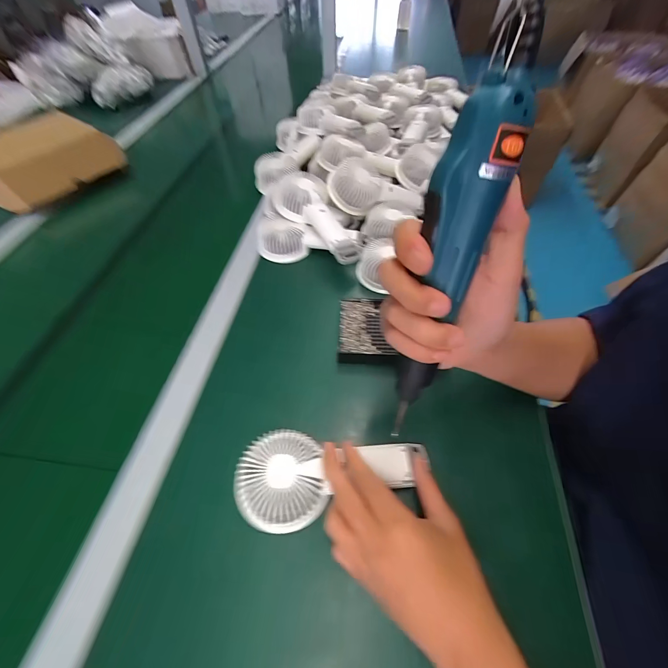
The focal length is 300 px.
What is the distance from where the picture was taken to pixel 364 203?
0.50 m

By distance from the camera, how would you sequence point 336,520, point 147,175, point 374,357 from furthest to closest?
point 147,175 > point 374,357 > point 336,520

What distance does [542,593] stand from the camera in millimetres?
249

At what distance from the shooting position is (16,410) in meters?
0.42

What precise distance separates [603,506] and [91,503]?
60.4 cm

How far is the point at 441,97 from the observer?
753 millimetres

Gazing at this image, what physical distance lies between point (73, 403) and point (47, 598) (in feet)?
0.77

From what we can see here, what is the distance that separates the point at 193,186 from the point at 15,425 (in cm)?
57.4

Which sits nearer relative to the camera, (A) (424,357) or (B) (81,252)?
(A) (424,357)

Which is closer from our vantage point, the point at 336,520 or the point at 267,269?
the point at 336,520

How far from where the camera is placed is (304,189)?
469mm

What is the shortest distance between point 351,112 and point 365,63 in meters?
0.92

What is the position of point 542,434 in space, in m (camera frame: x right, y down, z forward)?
(0.218, 0.105, 0.316)

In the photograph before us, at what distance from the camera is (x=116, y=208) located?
27.27 inches

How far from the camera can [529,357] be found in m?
0.29

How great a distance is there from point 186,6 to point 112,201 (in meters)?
0.60

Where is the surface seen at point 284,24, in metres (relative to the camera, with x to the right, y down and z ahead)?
(-0.222, -1.398, 1.367)

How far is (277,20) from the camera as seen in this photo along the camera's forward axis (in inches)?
52.53

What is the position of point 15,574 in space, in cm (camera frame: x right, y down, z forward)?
(-36.5, 27.6, 34.7)

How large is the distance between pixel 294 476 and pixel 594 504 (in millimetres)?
272

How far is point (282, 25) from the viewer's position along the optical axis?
136.1 cm

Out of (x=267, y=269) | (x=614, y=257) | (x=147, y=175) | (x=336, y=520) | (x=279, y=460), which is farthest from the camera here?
(x=614, y=257)

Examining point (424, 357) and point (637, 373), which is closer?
point (424, 357)
